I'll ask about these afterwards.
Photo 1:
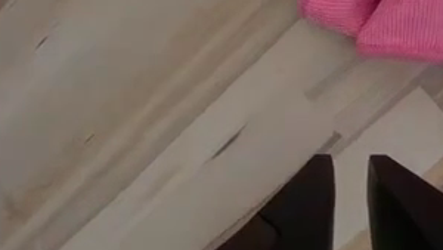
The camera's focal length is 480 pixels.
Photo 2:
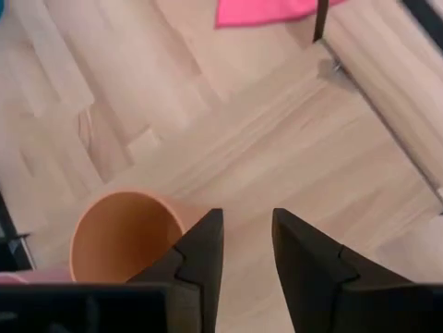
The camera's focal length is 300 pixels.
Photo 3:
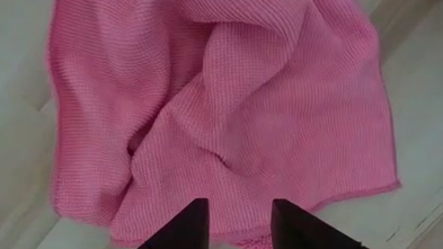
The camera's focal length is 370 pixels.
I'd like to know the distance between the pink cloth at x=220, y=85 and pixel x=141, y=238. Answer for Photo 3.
Approximately 0.096 meters.
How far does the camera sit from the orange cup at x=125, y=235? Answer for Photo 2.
Somewhere near 0.249 meters.
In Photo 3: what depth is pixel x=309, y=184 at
0.227 meters, roughly.
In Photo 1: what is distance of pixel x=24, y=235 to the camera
Approximately 0.305 meters.
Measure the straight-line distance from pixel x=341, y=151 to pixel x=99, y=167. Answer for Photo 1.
0.138 meters
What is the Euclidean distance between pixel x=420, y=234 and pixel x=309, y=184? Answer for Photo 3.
It's about 0.105 meters.
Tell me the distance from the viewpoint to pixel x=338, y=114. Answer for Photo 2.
Roughly 0.288 meters from the viewpoint.
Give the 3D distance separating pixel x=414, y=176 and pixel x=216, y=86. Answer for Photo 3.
I'd say 0.159 meters.
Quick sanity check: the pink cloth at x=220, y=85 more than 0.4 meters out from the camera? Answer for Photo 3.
no
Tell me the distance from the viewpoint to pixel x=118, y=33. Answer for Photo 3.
Roughly 0.193 meters from the viewpoint.
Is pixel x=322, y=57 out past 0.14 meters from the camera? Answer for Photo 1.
yes
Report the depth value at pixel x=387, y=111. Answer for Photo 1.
It's about 0.260 meters away.
